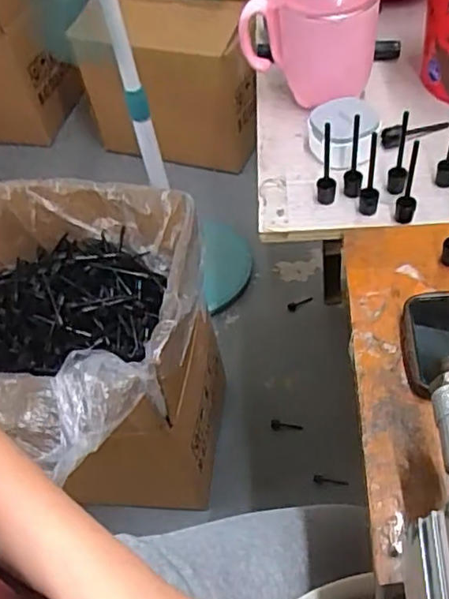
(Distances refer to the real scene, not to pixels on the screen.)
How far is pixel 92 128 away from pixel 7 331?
1014 mm

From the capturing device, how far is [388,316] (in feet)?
1.32

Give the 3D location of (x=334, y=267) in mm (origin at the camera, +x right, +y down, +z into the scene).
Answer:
(238, -59, 1295)

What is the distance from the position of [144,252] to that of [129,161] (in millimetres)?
915

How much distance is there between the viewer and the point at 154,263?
0.99 m

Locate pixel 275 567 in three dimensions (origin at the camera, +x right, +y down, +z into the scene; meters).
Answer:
(0.043, 0.233, 0.479)

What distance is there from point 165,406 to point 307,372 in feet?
1.69

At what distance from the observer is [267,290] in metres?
1.43

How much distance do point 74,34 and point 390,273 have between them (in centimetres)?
140.0

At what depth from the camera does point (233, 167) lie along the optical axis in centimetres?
170.0

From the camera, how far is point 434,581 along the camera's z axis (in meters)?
0.22

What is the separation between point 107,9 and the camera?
109.9 centimetres

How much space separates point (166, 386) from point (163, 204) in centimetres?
29.7

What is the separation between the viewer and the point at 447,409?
10.64 inches

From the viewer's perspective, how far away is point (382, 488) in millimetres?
321

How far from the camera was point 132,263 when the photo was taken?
1009 millimetres

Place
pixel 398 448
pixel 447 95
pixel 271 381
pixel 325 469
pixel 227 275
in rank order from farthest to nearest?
pixel 227 275
pixel 271 381
pixel 325 469
pixel 447 95
pixel 398 448

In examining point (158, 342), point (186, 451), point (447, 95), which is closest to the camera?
point (447, 95)

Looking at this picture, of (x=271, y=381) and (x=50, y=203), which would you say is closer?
(x=50, y=203)

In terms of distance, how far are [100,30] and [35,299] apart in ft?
2.83

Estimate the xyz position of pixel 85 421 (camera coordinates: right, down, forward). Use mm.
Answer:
(-161, 146, 698)

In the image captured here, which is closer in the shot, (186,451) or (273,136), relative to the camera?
(273,136)

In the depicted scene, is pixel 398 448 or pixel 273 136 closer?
pixel 398 448
